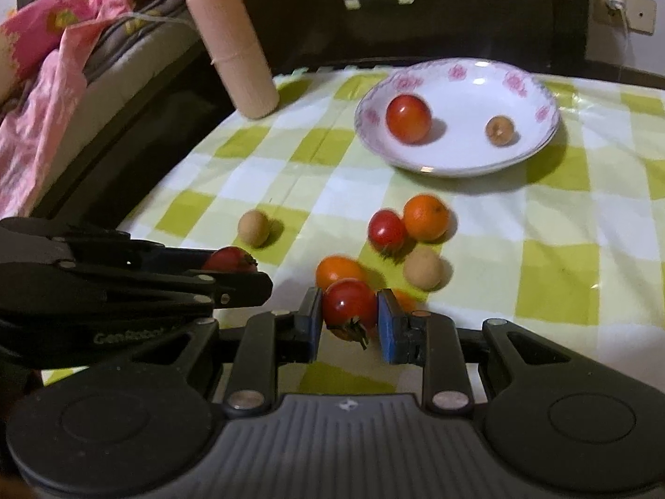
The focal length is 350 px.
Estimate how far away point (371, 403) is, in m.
0.057
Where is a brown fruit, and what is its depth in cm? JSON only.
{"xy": [422, 268], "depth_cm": 20.8}
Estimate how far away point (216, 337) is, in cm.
8.5
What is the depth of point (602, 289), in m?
0.174
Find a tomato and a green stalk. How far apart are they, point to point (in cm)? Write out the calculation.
Tomato: pixel (387, 230), depth ≈ 23.3 cm
Green stalk: pixel (356, 330), depth ≈ 13.3 cm
Gap across the image ≈ 4.3 cm
Depth gap = 23.3 - 13.3 = 10.0 cm
Straight-line distance = √(gap across the image² + depth gap²) = √(4.3² + 10.0²) = 10.9 cm
